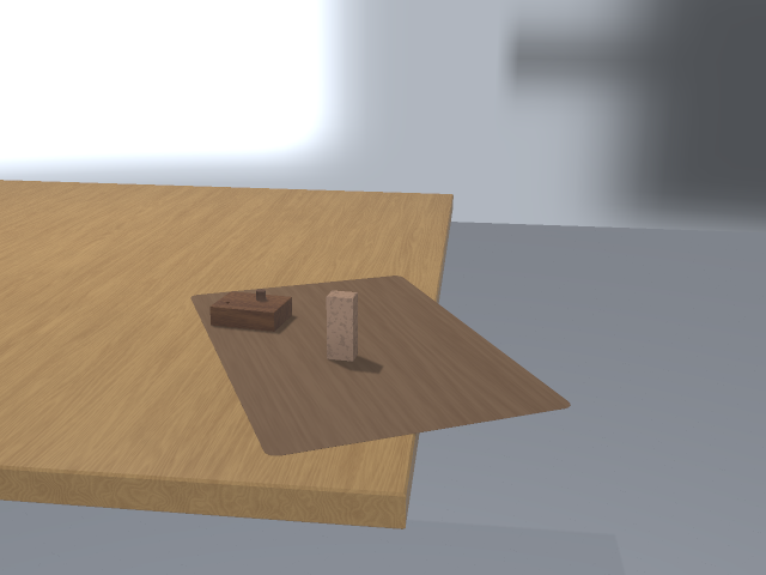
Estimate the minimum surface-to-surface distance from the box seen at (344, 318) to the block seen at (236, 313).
87 mm
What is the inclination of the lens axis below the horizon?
18°
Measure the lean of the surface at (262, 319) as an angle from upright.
0°
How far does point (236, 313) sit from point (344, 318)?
152 mm
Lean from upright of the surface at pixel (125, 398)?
90°
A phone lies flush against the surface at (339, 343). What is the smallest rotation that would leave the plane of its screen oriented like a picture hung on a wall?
0°
